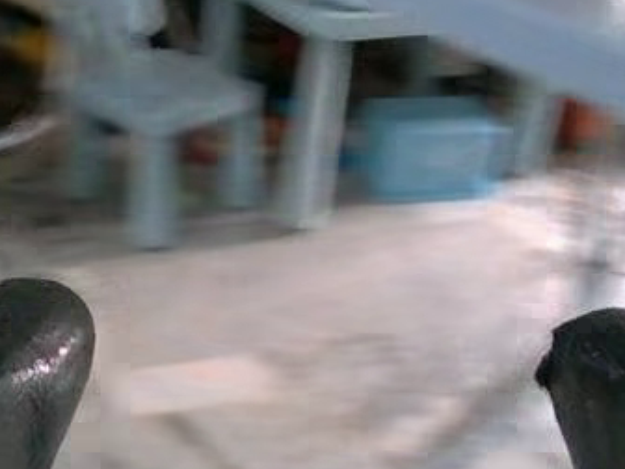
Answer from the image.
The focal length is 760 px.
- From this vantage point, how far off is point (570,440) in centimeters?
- 10.0 centimeters, roughly.
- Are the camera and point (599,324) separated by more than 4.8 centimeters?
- Yes.
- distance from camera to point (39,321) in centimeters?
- 8.7 centimeters, roughly.
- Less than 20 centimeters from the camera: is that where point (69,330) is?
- Yes.
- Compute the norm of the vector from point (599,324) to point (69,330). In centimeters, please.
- ~6.8 centimeters
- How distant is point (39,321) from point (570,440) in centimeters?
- Straight line: 7.0 centimeters.
